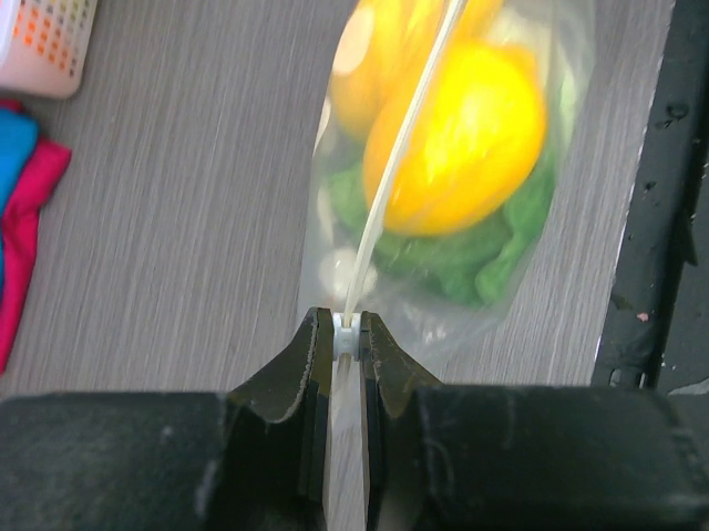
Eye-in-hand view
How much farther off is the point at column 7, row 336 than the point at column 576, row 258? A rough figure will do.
7 cm

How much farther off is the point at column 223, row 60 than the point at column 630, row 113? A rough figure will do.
6 cm

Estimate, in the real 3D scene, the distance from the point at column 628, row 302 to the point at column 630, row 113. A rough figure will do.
14 cm

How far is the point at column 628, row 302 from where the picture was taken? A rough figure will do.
33 cm

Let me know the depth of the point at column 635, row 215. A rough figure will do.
33 cm

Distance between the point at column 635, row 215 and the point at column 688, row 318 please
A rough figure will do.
8 cm

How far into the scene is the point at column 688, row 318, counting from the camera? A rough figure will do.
30 cm

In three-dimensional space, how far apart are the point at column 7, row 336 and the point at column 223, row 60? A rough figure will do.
31 cm

